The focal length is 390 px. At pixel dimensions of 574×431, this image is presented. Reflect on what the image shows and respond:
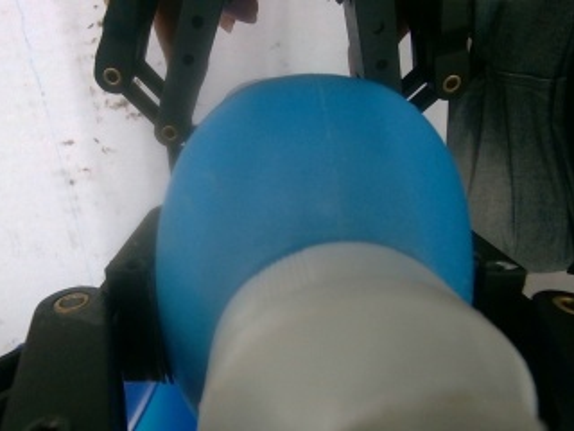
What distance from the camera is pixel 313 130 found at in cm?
8.4

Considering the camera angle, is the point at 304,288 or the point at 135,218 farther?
the point at 135,218

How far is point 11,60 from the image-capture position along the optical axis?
0.890ft

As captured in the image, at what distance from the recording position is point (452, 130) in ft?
1.506

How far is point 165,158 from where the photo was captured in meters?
0.298

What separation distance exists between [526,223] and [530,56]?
0.166 m

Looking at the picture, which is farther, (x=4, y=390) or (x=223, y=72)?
(x=223, y=72)

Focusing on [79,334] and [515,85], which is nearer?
[79,334]

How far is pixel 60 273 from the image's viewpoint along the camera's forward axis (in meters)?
0.328

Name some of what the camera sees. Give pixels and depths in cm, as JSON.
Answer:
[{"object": "white cap", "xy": [366, 351], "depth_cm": 5.3}]

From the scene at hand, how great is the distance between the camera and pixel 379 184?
3.28 inches

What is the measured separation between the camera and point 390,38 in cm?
10.7

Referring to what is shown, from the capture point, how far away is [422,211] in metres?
0.086

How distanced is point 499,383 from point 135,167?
29.2cm

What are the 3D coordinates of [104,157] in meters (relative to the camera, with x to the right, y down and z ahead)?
(-0.143, -0.046, 0.296)

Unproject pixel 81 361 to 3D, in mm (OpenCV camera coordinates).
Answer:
(-36, 26, 65)

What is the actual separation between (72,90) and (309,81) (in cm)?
26.0
